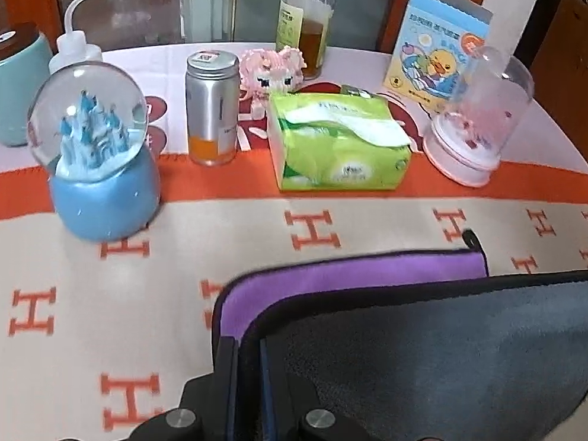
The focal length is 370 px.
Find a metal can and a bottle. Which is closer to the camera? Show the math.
Metal can: pixel (211, 115), depth ≈ 33.3 cm
Bottle: pixel (306, 13), depth ≈ 40.4 cm
Comparison: 33.3 < 40.4
Answer: metal can
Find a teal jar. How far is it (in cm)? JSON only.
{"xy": [10, 86], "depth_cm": 32.1}
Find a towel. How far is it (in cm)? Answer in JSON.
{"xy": [438, 352], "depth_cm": 14.7}
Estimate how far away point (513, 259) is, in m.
0.343
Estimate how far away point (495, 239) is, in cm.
35.6
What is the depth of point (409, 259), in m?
0.324
